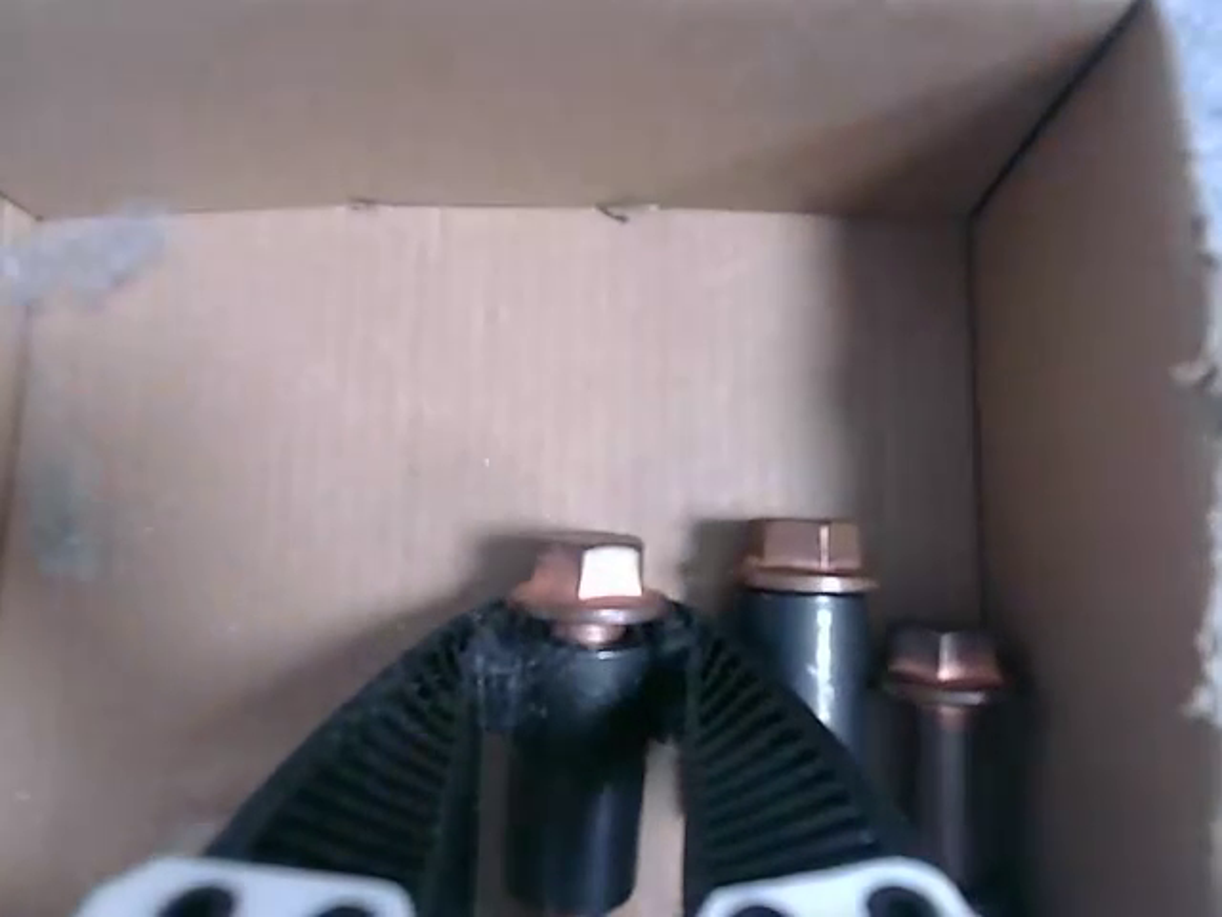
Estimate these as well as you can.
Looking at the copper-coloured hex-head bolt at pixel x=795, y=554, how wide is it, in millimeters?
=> Roughly 10 mm.
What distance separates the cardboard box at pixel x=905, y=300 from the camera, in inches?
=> Roughly 5.2 in.
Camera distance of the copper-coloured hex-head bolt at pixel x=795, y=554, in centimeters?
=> Roughly 11.7 cm.
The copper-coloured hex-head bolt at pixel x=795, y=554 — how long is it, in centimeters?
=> Roughly 1.6 cm.
